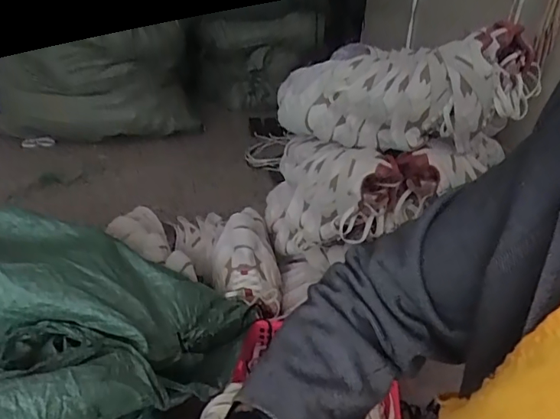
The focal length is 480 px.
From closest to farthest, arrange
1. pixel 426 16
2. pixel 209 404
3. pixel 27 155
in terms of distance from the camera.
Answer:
pixel 209 404 < pixel 426 16 < pixel 27 155

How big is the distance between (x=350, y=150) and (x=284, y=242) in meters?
0.295

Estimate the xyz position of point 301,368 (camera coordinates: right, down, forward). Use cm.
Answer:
(1.4, 10.9, 33.0)

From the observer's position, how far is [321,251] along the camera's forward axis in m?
0.936

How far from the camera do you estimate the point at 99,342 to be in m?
0.709

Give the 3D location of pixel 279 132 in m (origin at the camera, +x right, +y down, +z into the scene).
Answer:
(-0.001, -0.203, 1.272)

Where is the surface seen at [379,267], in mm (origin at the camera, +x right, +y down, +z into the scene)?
(73, 43, 356)

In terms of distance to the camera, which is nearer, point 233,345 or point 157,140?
point 233,345

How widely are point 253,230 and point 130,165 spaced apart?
0.423 meters

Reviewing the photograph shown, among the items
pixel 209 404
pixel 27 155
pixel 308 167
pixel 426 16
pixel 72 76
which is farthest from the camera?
pixel 27 155

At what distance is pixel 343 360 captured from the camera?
339mm

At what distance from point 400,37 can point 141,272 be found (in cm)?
70.4

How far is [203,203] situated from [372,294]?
0.949 m

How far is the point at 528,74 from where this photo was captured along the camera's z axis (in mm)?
754

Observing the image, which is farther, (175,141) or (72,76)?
(175,141)

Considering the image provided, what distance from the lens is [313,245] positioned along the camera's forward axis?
3.042ft

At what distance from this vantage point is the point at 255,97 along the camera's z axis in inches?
43.49

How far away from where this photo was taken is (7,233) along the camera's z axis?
76.6 centimetres

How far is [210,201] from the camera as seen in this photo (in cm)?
126.6

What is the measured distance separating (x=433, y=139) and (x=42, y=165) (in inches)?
38.46

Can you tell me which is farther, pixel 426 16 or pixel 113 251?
pixel 426 16

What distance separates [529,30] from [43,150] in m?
1.073

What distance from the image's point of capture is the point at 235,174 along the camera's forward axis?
1.245m
